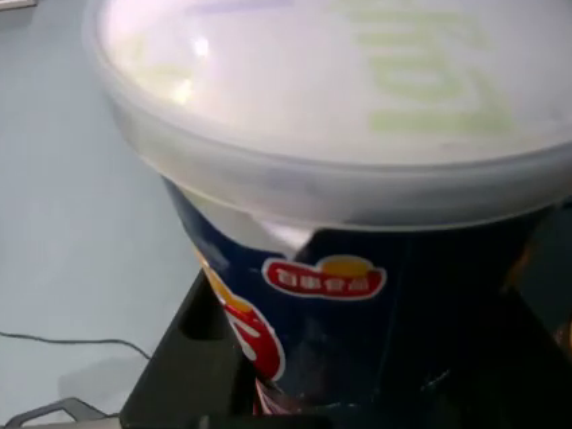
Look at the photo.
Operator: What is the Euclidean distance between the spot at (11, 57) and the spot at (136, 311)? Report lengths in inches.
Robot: 54.9 in
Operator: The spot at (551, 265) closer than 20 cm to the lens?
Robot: no
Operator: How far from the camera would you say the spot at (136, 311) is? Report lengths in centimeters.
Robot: 122.7 cm
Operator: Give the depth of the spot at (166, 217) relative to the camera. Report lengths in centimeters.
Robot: 136.6 cm
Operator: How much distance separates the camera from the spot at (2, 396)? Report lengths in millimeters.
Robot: 1134 mm
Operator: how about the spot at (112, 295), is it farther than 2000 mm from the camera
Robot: no
